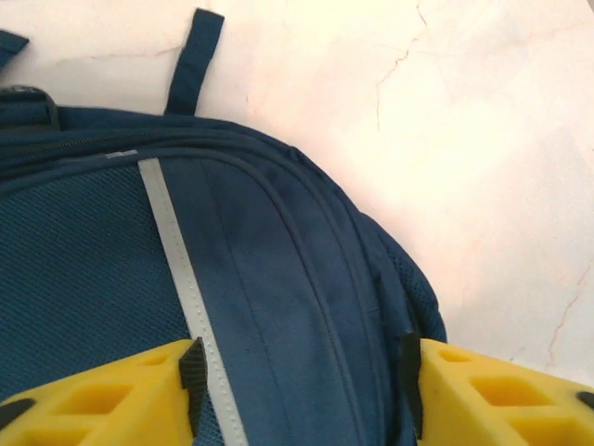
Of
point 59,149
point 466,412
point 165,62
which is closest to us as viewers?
point 466,412

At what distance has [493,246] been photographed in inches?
12.94

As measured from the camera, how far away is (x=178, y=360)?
8.2cm

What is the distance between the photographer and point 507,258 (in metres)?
0.329

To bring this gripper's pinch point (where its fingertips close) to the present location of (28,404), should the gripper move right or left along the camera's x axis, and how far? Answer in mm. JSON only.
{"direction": "left", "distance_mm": 50}

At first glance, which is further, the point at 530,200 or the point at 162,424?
the point at 530,200

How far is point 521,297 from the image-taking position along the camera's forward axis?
324 mm

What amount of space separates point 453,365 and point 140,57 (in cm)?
31.2

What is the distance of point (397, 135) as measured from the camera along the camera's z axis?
33.1cm

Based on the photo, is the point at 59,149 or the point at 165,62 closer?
the point at 59,149

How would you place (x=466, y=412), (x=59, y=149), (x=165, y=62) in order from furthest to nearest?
(x=165, y=62)
(x=59, y=149)
(x=466, y=412)

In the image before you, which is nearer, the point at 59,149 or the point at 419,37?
the point at 59,149

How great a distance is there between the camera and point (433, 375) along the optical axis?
0.076 metres

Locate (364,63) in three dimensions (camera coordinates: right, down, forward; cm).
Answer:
(6.3, -14.9, 34.0)

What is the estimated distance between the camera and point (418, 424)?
0.087m

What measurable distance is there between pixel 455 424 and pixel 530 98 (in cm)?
41.8

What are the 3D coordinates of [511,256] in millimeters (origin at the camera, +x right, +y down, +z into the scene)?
(196, 31, 331)

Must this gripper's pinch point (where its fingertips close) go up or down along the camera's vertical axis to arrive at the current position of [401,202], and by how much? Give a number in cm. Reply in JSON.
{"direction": "up", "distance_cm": 5.2}

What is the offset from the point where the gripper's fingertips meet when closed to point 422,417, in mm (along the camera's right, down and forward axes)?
(27, 10, -10)

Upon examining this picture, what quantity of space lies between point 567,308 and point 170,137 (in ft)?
1.214

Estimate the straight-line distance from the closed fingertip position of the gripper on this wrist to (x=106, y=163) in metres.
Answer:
0.161

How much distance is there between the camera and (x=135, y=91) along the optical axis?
282 mm

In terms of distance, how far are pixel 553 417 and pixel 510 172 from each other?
347 millimetres

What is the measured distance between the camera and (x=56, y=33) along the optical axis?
27.8 centimetres

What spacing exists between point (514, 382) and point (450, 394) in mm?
14

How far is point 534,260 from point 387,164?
16.6 centimetres

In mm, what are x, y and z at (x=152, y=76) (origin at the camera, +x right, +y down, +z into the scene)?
(-115, -116, 288)
